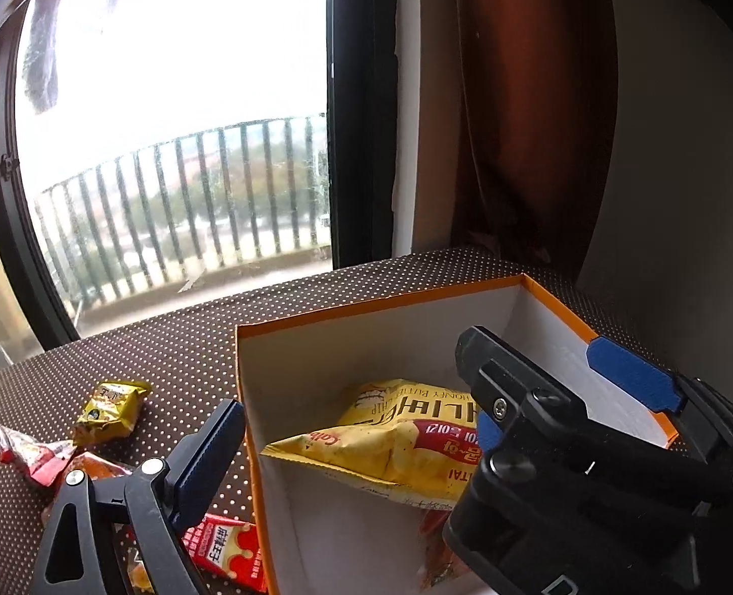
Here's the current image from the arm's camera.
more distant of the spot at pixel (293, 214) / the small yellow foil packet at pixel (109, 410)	The spot at pixel (293, 214).
